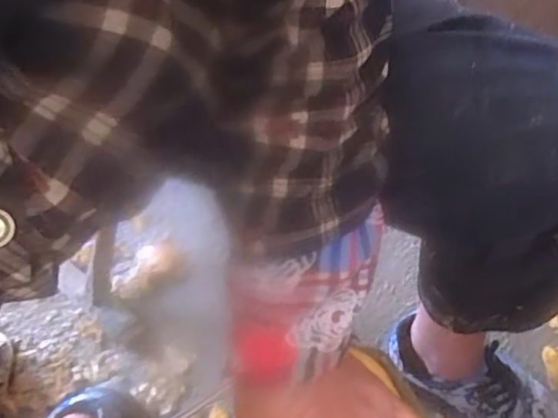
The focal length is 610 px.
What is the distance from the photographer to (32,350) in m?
0.839

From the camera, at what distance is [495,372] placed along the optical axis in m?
0.644

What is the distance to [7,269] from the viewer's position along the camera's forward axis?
0.830 feet

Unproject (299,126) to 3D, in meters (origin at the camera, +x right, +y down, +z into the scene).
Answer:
(0.013, -0.044, 0.324)

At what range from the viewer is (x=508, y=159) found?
0.327 metres

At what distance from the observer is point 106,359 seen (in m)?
0.821

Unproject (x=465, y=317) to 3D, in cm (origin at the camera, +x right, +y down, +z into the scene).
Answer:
(16.5, 9.6, 52.3)

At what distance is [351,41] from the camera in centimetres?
30.5

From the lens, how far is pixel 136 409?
791 millimetres

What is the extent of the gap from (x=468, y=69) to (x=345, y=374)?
0.206 m

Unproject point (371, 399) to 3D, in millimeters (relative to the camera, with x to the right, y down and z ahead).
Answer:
(62, 122, 398)

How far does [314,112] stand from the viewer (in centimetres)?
31.8

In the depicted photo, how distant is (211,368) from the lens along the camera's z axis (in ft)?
2.595
